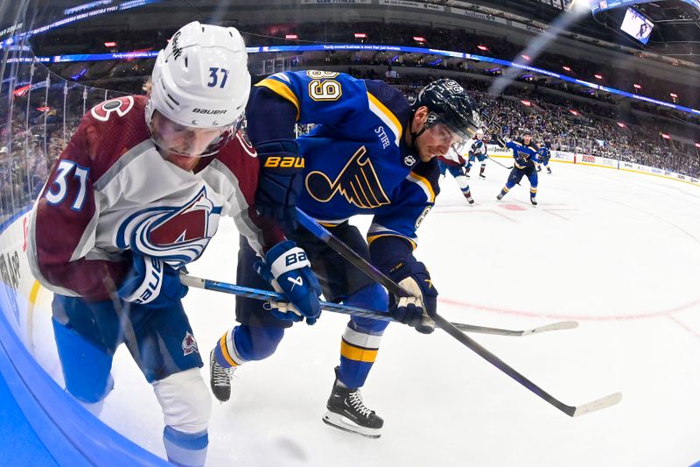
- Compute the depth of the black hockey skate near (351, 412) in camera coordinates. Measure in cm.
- 231cm.
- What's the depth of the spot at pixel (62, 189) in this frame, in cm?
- 144cm.
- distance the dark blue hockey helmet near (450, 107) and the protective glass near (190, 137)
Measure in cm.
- 100cm.
